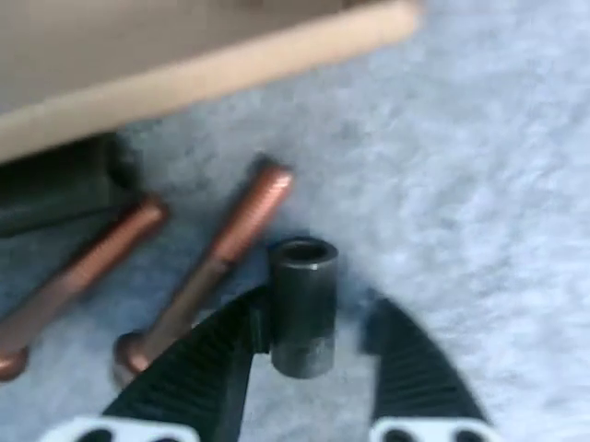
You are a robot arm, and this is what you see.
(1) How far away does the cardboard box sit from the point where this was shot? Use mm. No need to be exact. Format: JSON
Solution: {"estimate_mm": 46}
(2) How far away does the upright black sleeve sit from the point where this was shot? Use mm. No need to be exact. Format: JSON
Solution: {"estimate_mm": 103}
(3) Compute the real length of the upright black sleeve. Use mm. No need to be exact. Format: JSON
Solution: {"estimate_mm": 37}
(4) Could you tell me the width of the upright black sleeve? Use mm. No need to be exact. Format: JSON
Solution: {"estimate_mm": 17}
